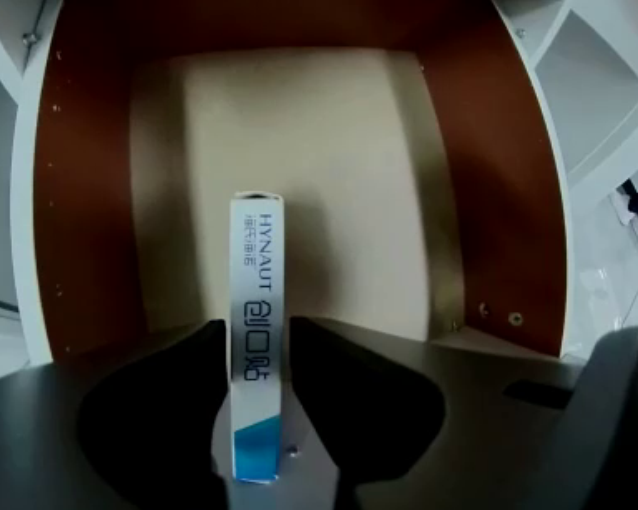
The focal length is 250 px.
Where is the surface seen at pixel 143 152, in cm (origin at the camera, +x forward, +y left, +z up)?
(15.1, 13.4, 7.8)

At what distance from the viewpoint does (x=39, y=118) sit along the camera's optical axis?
5.1 cm

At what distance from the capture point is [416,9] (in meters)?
0.148

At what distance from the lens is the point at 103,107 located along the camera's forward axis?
4.02 inches

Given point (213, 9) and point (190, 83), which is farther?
point (190, 83)

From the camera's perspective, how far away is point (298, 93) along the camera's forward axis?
0.178 m

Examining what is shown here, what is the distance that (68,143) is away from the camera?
0.074m

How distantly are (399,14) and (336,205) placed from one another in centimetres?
17.0

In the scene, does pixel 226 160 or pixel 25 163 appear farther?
pixel 226 160

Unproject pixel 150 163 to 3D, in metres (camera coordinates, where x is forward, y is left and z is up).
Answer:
(0.154, 0.128, 0.068)

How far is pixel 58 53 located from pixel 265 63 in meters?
0.157

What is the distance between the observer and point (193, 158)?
0.163 meters

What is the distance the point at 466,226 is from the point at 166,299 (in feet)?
0.845

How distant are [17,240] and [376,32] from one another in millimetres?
285

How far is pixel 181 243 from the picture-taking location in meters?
0.168

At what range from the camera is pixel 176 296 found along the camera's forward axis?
0.171 metres

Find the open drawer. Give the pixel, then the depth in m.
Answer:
(77, 196), 0.085 m

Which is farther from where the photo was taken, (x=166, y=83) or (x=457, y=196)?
(x=457, y=196)
